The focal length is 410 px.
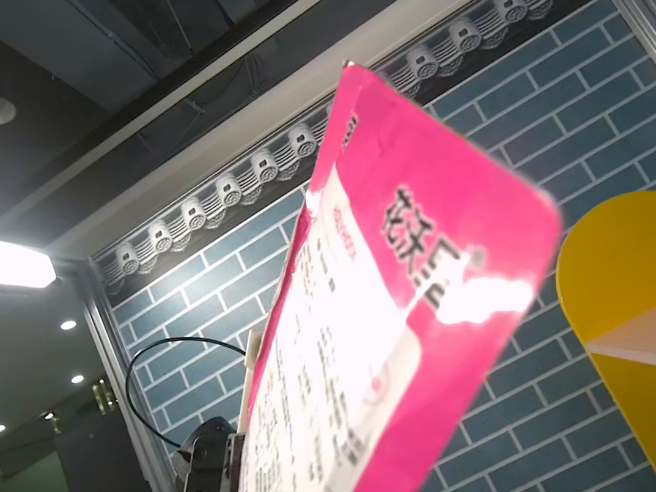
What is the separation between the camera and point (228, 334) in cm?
70.5

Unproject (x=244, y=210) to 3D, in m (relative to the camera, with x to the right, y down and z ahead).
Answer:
(-0.144, -0.053, 0.735)

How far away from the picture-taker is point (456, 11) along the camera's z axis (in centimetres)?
71.2

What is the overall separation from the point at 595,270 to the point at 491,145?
0.251m

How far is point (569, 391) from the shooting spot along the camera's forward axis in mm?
580

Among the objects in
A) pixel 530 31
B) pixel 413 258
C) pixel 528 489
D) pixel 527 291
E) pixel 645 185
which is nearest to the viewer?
pixel 527 291

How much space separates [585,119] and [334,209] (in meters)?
0.677

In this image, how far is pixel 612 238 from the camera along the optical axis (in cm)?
50.2

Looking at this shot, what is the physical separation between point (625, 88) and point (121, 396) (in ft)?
3.090

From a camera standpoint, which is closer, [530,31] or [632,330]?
[632,330]

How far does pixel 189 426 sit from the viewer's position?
703 mm

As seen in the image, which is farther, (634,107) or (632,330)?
(634,107)

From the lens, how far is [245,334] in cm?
69.7

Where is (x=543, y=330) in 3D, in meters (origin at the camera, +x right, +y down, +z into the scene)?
(0.325, 0.120, 0.601)

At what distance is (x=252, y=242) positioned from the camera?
719 mm

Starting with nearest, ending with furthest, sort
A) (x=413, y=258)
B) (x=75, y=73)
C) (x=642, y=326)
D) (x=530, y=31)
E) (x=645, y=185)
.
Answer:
(x=413, y=258) → (x=642, y=326) → (x=645, y=185) → (x=530, y=31) → (x=75, y=73)

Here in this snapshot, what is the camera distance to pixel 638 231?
0.496 meters

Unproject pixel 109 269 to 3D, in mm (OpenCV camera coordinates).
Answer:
(-407, 45, 787)

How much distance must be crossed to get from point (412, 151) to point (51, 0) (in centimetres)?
221.2

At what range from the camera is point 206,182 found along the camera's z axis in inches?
29.98

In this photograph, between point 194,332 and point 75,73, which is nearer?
point 194,332

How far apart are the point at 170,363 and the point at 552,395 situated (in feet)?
2.060

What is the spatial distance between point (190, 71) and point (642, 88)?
178.0 cm
